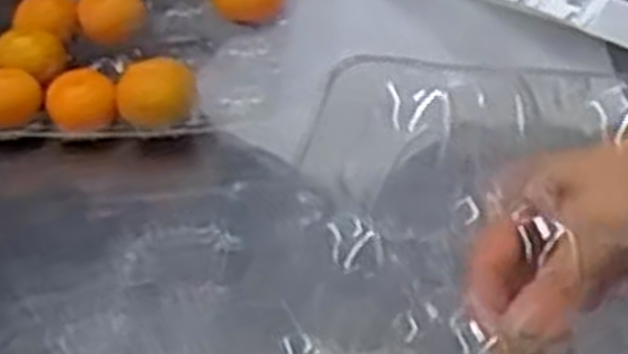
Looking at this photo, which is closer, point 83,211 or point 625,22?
point 83,211

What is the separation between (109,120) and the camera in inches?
27.81

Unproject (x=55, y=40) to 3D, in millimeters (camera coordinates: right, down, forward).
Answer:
(-183, -97, 771)

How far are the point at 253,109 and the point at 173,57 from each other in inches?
3.48

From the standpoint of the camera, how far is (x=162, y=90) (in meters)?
0.714

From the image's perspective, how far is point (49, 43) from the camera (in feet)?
2.500

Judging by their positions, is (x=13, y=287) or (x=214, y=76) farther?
(x=214, y=76)

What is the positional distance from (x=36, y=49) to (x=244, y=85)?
0.149 metres

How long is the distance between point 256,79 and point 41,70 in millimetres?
148

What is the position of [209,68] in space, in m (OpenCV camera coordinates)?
(-0.071, -0.074, 0.746)

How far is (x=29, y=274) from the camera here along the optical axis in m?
0.624

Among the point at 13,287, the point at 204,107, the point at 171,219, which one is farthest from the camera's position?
the point at 204,107

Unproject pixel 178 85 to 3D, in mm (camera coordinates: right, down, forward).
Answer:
(-89, -60, 719)

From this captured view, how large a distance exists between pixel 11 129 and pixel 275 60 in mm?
182

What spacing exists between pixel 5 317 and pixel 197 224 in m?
0.130

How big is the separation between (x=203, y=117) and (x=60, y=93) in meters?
0.095

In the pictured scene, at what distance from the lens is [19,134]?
2.360 feet

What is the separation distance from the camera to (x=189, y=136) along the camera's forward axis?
0.703 meters

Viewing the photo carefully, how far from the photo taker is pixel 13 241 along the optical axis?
652 mm

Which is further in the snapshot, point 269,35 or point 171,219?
point 269,35

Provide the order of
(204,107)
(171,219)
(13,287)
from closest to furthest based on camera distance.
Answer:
(171,219) → (13,287) → (204,107)

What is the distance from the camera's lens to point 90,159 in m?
0.719

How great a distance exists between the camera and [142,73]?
0.717 m
